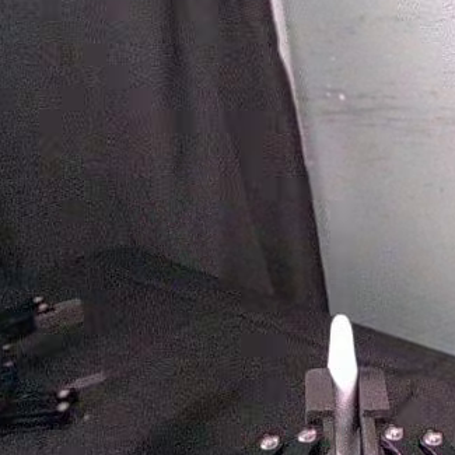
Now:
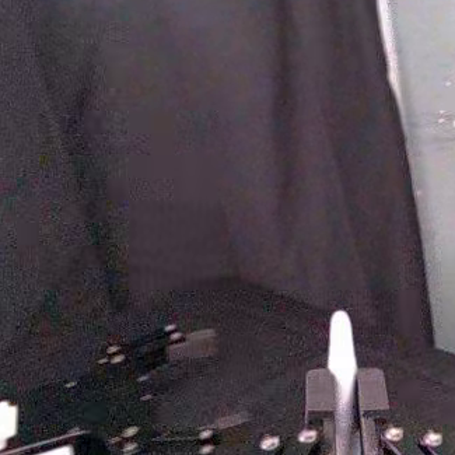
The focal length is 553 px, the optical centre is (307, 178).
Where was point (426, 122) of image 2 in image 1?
[315, 96]
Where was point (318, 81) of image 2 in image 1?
[209, 55]
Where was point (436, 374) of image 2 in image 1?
[298, 331]
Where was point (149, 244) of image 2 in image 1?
[39, 216]
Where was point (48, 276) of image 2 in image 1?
out of view
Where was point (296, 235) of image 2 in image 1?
[191, 205]
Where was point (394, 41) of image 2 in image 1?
[284, 16]
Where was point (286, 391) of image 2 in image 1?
[162, 353]
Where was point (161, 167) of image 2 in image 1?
[49, 140]
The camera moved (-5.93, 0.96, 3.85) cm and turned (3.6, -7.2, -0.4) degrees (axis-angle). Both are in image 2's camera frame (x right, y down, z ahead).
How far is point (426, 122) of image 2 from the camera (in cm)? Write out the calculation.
Match in image 1: (315, 96)
Lens distortion: small
Without the rotation = (315, 96) rotated by (-3.6, 7.2, 0.4) degrees = (385, 131)
Shift in x = 385 - 426 = -41 px
Pixels from centre = 385 - 307 = 78 px
Depth = (focal length × move right - pixels from centre × move ahead) / shift = (553 × (-5.93) - 78 × 3.85) / (-41) = (-3279.29 - 300.3) / (-41) = -3579.59 / (-41) = 87.3 cm
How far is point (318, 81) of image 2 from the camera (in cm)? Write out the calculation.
Match in image 1: (209, 55)
Lens distortion: small
Without the rotation = (209, 55) rotated by (-3.6, 7.2, 0.4) degrees = (281, 92)
Shift in x = 281 - 318 = -37 px
Pixels from centre = 281 - 307 = -26 px
Depth = (focal length × move right - pixels from centre × move ahead) / shift = (553 × (-5.93) - (-26) × 3.85) / (-37) = (-3279.29 - (-100.1)) / (-37) = -3179.19 / (-37) = 85.9 cm
